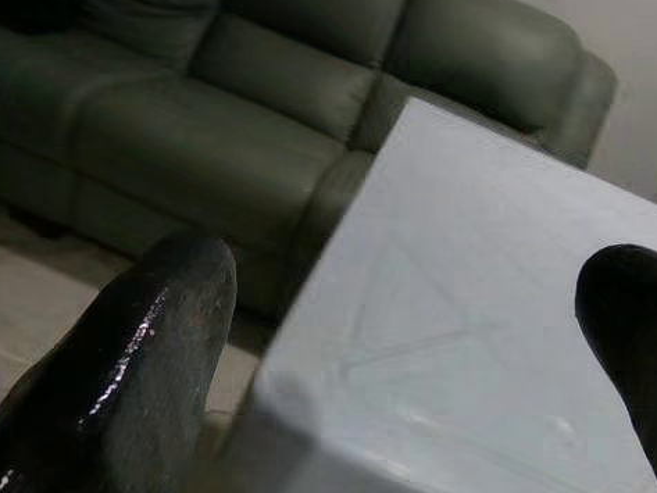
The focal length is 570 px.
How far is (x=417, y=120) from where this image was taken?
760mm

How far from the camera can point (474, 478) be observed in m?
0.226

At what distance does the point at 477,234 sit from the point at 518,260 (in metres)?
0.041

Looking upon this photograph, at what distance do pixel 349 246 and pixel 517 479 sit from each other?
0.565 ft

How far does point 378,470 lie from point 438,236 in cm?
24.8

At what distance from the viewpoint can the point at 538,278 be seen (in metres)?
0.437

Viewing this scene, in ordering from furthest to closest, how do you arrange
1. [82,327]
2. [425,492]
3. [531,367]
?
[531,367], [425,492], [82,327]

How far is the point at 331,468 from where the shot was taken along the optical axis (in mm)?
216

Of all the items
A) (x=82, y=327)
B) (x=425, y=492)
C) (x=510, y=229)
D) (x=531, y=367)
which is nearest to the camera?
(x=82, y=327)

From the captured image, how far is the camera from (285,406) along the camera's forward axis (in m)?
0.222

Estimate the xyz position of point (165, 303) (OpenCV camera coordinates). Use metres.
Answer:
(-0.020, 0.007, 0.074)

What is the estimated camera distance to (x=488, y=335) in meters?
0.328

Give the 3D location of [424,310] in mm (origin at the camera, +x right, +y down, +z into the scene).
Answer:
(56, 37, 327)

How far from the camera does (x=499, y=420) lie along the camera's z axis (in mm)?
264

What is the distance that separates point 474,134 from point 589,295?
0.751 metres

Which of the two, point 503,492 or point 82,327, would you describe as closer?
point 82,327

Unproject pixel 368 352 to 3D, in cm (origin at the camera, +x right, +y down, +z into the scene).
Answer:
(2.0, 5.0, 27.3)

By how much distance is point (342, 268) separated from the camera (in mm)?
335

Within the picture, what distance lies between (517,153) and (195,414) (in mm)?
801

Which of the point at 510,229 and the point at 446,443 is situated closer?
the point at 446,443

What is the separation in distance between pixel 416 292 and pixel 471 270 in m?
0.079

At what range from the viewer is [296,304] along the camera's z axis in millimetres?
284
